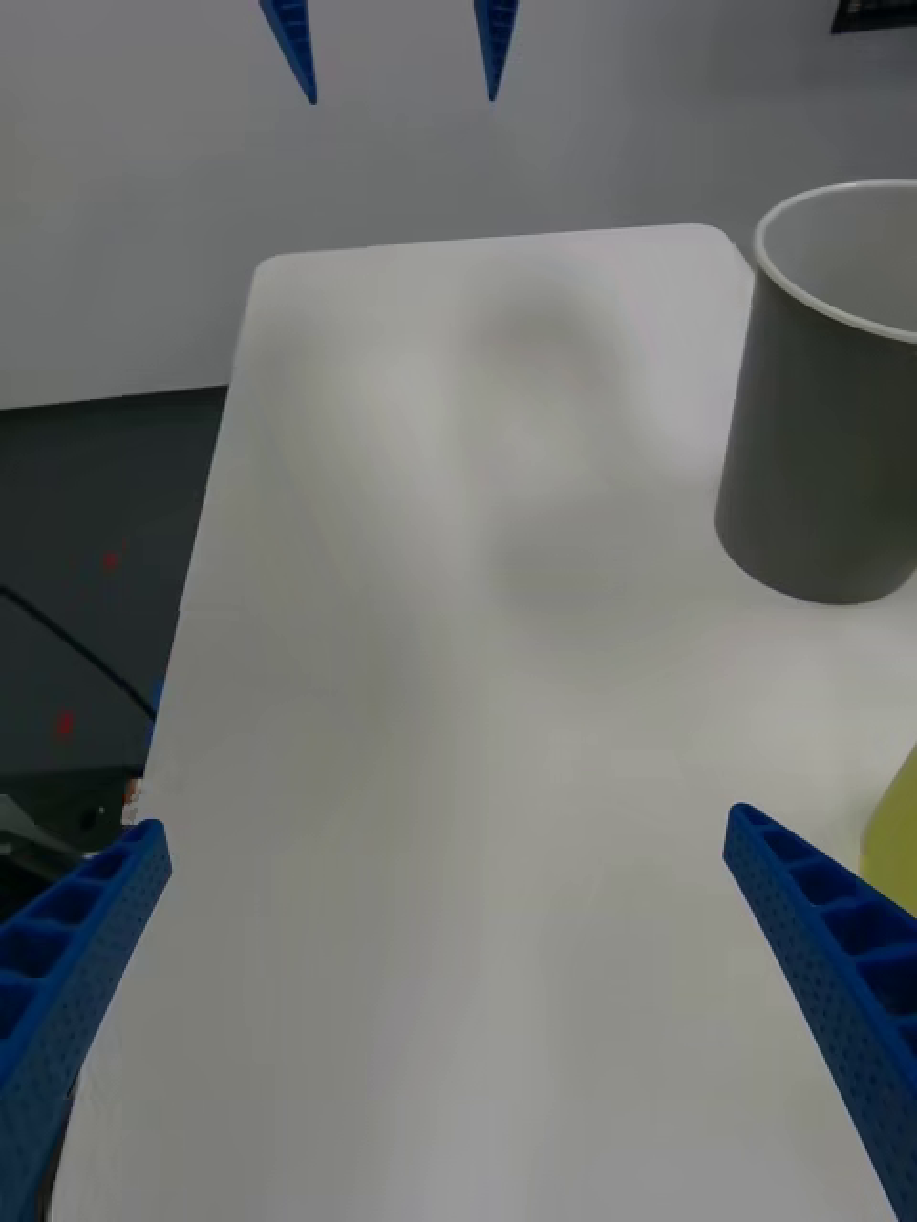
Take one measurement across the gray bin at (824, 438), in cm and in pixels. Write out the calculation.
True span: about 28.0 cm
Edge pixels: (815, 189), (815, 602)
Span in the image = 602 - 189 = 413 px
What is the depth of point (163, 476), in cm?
180.8
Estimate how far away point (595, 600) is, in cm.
57.6
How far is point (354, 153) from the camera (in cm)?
159.5
